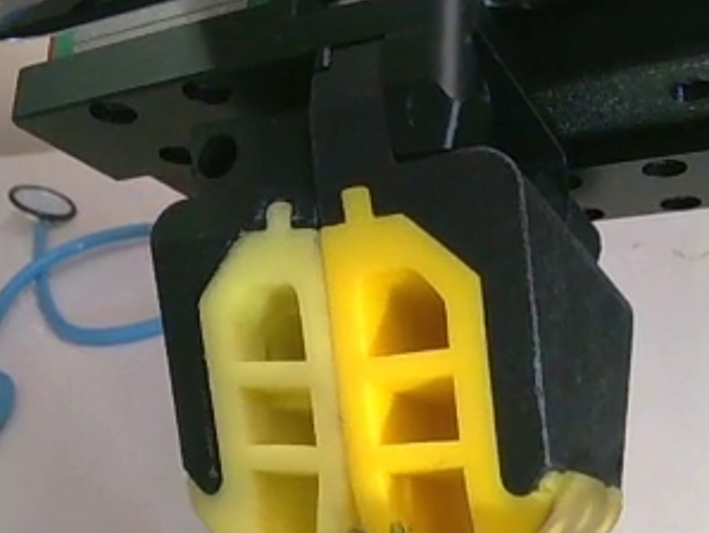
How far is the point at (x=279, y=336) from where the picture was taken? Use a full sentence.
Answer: In camera coordinates, the point at (x=279, y=336) has a depth of 121 millimeters.
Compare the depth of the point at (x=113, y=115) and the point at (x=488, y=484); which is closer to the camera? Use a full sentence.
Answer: The nearer to the camera, of the point at (x=113, y=115) and the point at (x=488, y=484), is the point at (x=488, y=484).
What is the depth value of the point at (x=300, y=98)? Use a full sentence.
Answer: In this image, the depth of the point at (x=300, y=98) is roughly 125 millimeters.
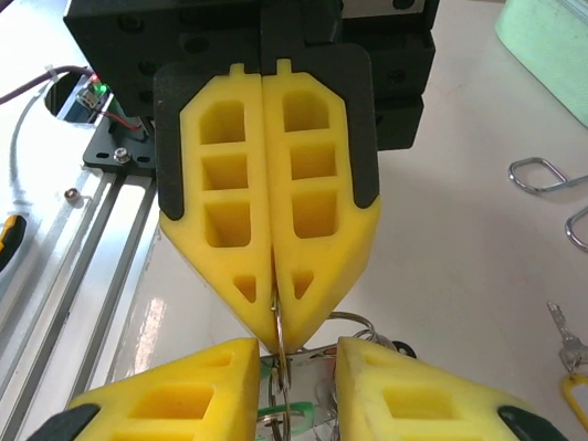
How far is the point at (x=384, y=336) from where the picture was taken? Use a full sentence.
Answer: In camera coordinates, the point at (x=384, y=336) has a depth of 290 millimeters.
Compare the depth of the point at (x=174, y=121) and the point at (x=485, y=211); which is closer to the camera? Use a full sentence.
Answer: The nearer to the camera, of the point at (x=174, y=121) and the point at (x=485, y=211), is the point at (x=174, y=121).
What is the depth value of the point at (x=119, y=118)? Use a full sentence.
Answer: In this image, the depth of the point at (x=119, y=118) is roughly 382 millimeters.
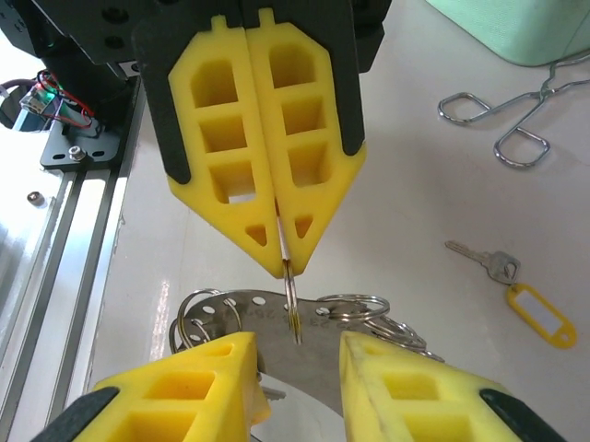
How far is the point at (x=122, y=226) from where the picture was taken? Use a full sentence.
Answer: In camera coordinates, the point at (x=122, y=226) has a depth of 289 millimeters.
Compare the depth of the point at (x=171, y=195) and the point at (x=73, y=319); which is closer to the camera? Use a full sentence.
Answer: The nearer to the camera, of the point at (x=171, y=195) and the point at (x=73, y=319), is the point at (x=73, y=319).
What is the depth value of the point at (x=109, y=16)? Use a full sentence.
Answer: In this image, the depth of the point at (x=109, y=16) is roughly 97 millimeters.
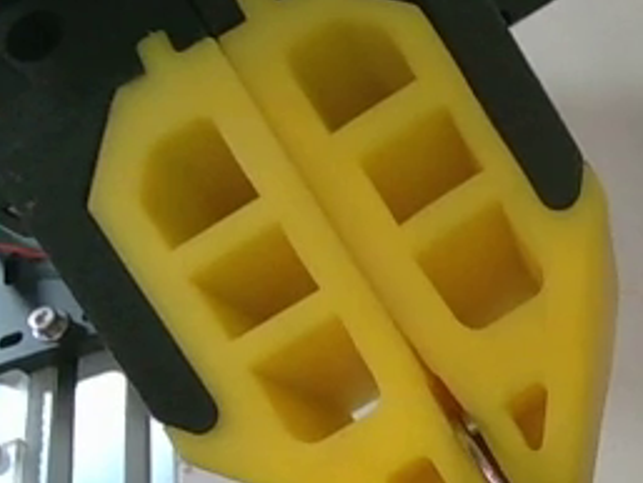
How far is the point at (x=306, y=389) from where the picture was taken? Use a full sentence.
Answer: In camera coordinates, the point at (x=306, y=389) has a depth of 106 millimeters.
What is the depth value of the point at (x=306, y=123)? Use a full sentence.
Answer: In this image, the depth of the point at (x=306, y=123) is roughly 100 millimeters.
